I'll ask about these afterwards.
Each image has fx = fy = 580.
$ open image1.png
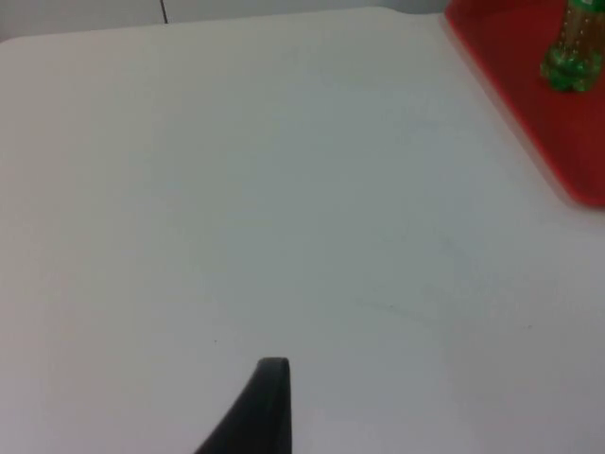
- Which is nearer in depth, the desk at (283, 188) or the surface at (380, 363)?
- the surface at (380, 363)
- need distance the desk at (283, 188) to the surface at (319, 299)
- roughly 12.5cm
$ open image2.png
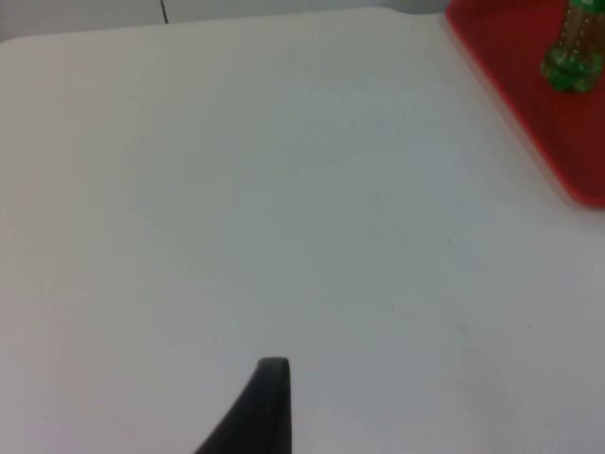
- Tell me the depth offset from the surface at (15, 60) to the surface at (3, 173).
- roughly -11.8cm
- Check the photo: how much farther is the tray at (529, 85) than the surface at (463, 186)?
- roughly 9.0cm
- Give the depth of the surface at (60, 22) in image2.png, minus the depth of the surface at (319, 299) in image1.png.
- 23.7cm
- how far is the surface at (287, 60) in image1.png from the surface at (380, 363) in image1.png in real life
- roughly 38.4cm
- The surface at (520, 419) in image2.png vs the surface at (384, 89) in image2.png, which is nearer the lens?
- the surface at (520, 419) in image2.png
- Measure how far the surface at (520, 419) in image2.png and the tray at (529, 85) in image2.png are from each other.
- roughly 37.4cm
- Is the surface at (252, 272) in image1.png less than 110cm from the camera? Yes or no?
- yes
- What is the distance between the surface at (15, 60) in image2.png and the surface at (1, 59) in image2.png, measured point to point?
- roughly 1.7cm
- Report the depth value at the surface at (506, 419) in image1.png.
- roughly 39.2cm
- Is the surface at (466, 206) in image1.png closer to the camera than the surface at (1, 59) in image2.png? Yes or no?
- yes
